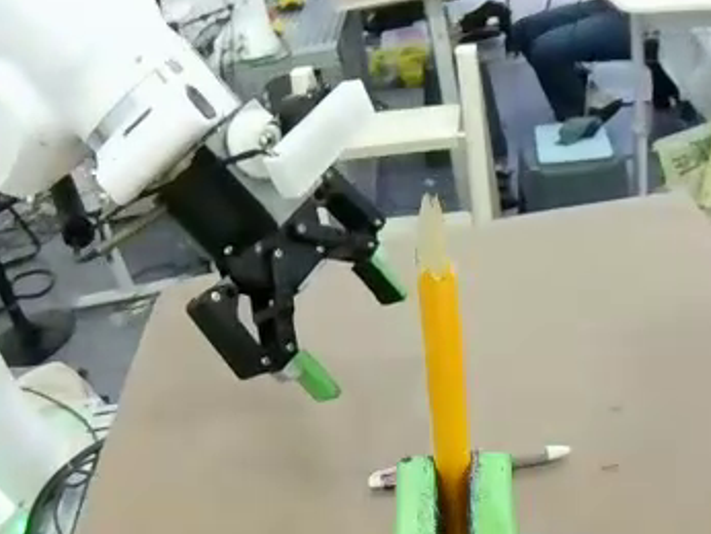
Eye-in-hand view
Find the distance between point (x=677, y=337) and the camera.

55.5 cm.

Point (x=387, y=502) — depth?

48.9 cm.

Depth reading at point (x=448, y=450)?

14.2 cm.

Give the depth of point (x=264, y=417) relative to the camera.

59.4 cm.

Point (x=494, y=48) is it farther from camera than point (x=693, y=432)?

Yes.

